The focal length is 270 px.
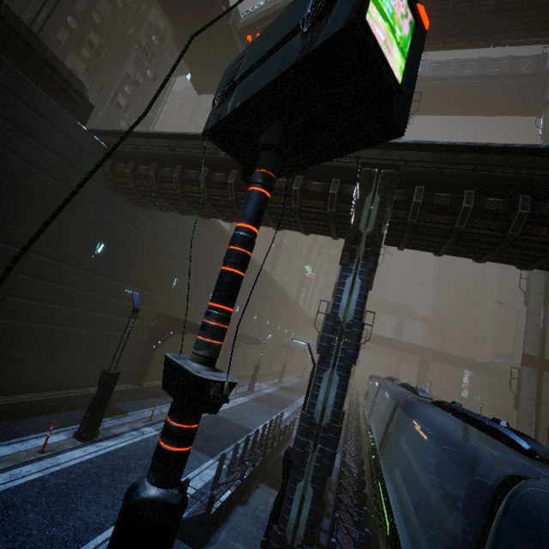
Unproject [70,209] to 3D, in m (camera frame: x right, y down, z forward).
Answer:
(-9.24, -2.94, 12.45)

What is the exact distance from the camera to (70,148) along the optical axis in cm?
1191

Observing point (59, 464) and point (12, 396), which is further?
point (12, 396)

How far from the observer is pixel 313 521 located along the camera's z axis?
7.22 meters

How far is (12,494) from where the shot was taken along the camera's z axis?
686cm

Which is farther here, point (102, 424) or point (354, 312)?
point (102, 424)

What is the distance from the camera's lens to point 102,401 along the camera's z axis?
1034 cm

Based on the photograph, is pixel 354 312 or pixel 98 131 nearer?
pixel 354 312

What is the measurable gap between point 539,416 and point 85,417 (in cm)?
3121

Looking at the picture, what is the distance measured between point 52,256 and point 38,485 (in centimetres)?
887

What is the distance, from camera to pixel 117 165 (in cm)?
1293

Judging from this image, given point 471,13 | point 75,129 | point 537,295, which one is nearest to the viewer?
point 75,129

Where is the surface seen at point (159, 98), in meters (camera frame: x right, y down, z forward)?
(-12.16, -18.58, 28.94)

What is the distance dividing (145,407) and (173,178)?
471 inches

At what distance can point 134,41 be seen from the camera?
77.4 ft

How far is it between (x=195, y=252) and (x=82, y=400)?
1167 centimetres

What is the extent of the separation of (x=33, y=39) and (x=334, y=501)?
71.2ft

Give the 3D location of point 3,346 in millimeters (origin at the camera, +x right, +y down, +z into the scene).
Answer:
(-11142, 2940, 11266)

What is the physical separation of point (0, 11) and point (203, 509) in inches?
685

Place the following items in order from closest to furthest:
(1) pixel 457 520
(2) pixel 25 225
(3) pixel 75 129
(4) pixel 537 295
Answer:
(1) pixel 457 520, (2) pixel 25 225, (3) pixel 75 129, (4) pixel 537 295

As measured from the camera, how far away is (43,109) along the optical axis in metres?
10.7

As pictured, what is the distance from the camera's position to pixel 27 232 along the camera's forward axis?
1124 centimetres

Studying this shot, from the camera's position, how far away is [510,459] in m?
7.06
